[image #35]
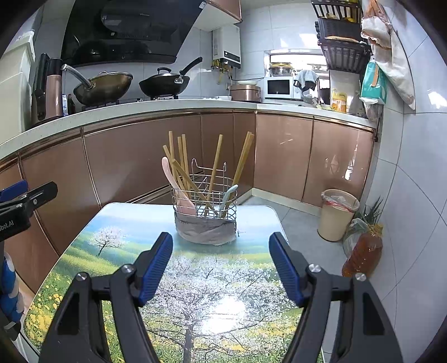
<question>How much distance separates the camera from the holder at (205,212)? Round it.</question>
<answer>14 inches.</answer>
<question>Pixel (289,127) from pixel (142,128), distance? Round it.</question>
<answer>38 inches.</answer>
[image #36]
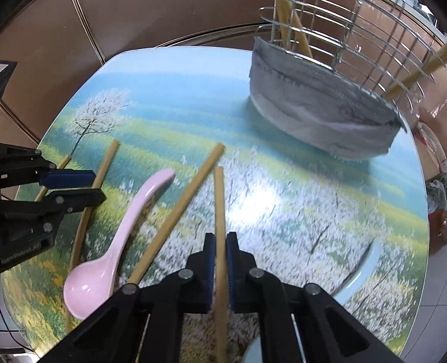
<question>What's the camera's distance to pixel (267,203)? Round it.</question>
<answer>5 inches.</answer>
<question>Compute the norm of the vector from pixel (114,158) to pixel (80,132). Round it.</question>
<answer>4 inches.</answer>
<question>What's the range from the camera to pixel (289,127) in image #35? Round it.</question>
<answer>44 inches.</answer>
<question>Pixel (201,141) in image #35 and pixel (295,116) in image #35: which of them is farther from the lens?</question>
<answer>Pixel (295,116) in image #35.</answer>
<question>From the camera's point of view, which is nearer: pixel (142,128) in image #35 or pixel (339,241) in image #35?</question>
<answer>Pixel (142,128) in image #35.</answer>
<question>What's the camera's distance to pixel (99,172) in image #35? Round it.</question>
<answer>20 inches.</answer>
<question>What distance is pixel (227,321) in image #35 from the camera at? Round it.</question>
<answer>9 inches.</answer>
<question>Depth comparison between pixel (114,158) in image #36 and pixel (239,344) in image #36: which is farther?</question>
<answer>Pixel (114,158) in image #36.</answer>
